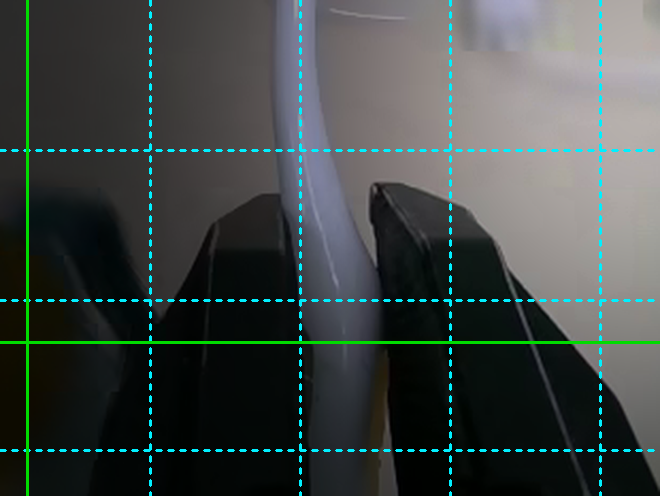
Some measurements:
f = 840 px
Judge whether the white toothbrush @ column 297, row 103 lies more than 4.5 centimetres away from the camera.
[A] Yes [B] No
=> [A] Yes
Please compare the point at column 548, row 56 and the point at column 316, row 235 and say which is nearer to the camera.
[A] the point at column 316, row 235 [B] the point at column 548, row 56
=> [A] the point at column 316, row 235
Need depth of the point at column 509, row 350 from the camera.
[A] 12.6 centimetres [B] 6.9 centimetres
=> [B] 6.9 centimetres
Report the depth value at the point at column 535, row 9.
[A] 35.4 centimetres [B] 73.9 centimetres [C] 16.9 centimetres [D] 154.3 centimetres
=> [A] 35.4 centimetres
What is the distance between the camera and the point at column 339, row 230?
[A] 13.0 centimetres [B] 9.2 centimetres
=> [B] 9.2 centimetres
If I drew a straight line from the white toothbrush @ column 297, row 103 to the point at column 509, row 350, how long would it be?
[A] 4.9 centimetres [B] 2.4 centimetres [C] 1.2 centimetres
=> [A] 4.9 centimetres
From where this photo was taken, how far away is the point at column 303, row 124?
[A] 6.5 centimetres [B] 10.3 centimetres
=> [B] 10.3 centimetres
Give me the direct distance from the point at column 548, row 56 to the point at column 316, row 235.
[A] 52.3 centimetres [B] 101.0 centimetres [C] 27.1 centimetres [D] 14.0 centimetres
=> [C] 27.1 centimetres
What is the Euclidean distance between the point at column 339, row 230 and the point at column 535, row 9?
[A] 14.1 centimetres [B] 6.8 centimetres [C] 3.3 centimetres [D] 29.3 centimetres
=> [D] 29.3 centimetres
